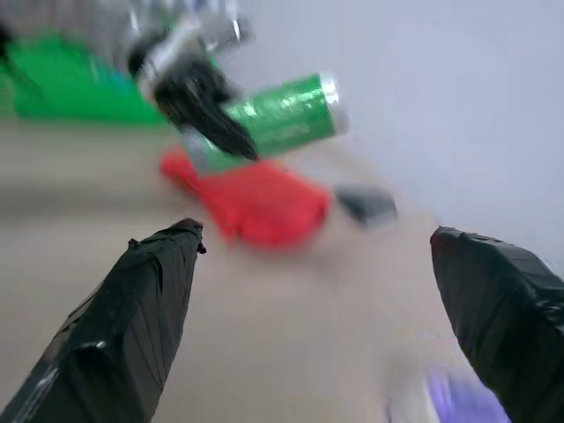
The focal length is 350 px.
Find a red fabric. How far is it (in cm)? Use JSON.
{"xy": [288, 218], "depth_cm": 40.3}
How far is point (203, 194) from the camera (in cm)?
44.5
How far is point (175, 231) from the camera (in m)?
0.091
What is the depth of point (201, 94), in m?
0.283
